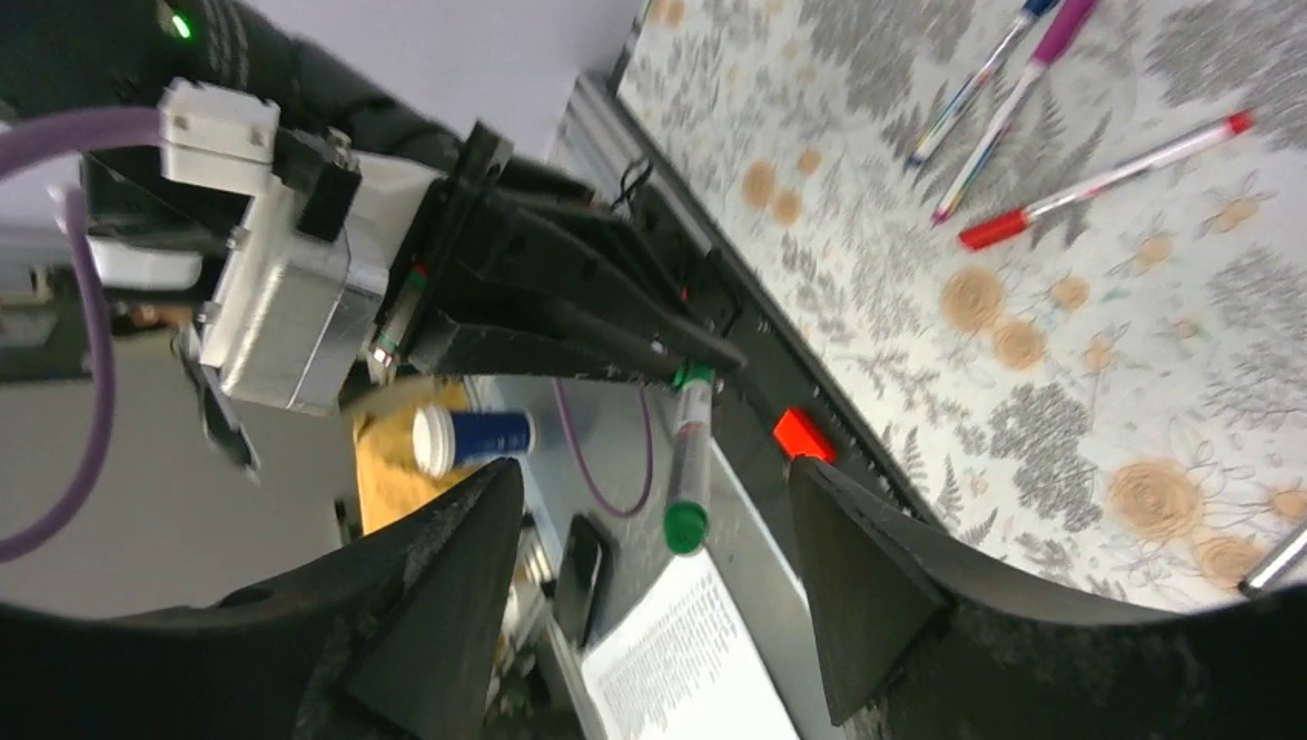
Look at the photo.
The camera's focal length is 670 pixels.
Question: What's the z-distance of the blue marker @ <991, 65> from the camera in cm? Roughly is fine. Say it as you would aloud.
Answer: Thirty-nine centimetres.

